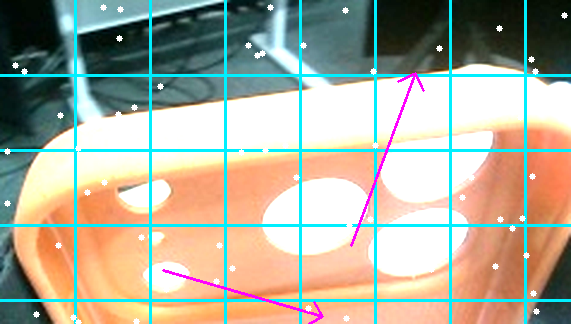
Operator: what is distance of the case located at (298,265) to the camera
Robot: About 85 millimeters from the camera.
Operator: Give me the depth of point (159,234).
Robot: 78 millimeters from the camera.
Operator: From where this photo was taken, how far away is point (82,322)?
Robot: The camera is 80 millimeters from point (82,322).
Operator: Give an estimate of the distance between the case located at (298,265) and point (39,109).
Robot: About 1797 millimeters, straight-line.
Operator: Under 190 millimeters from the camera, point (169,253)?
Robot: Yes.
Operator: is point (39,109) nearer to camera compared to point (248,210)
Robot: No.
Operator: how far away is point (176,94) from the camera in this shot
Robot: It's 1778 millimeters away.
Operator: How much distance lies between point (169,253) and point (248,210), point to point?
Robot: It's about 15 millimeters.
